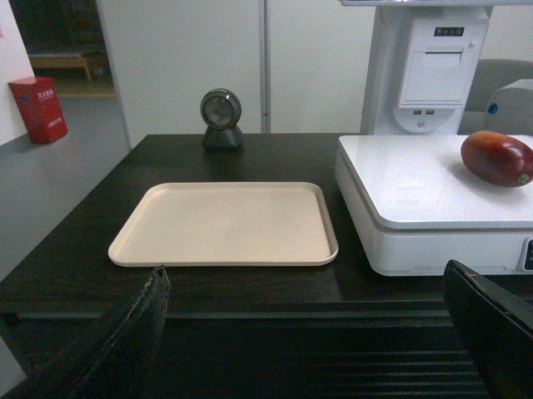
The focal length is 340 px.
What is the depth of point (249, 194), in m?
0.59
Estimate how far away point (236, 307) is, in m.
0.38
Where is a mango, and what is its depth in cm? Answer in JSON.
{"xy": [497, 159], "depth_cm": 39.9}
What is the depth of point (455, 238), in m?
0.36
